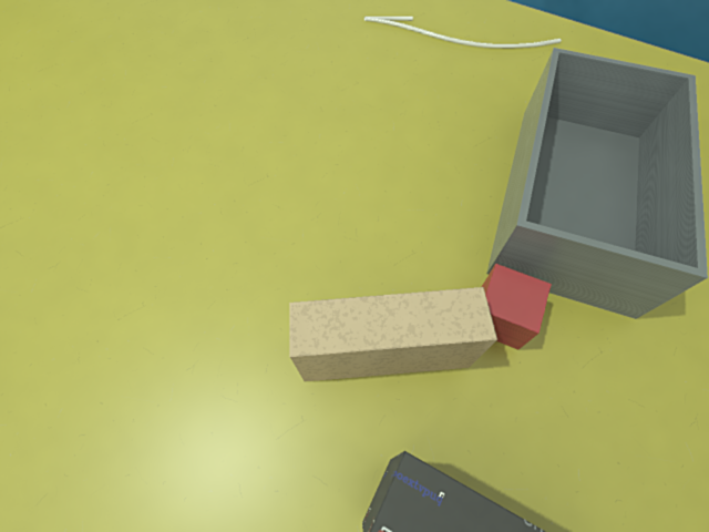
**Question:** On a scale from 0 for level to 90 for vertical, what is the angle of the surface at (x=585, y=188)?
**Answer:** 0°

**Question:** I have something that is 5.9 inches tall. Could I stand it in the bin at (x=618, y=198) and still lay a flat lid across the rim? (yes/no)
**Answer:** no

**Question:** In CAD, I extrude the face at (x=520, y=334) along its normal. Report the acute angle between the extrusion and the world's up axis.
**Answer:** 90°

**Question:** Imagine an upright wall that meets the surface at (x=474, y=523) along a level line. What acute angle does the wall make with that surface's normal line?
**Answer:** 0°

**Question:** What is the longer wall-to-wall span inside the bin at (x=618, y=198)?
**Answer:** 9.0 inches

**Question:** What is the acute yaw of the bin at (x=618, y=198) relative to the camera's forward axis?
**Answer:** 21°

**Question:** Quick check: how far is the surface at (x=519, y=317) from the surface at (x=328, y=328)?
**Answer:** 6.1 inches

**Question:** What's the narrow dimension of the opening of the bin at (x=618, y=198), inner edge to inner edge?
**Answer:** 5.0 inches

